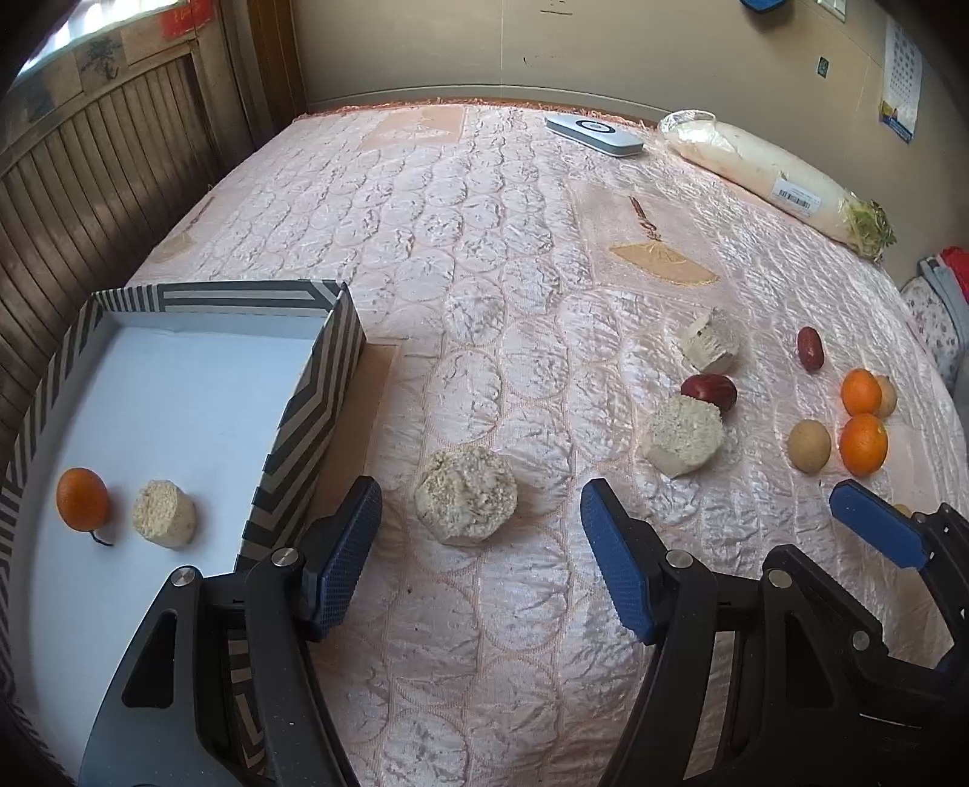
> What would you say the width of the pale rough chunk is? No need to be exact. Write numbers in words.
Three centimetres.
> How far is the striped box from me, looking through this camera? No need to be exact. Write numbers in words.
Eleven centimetres.
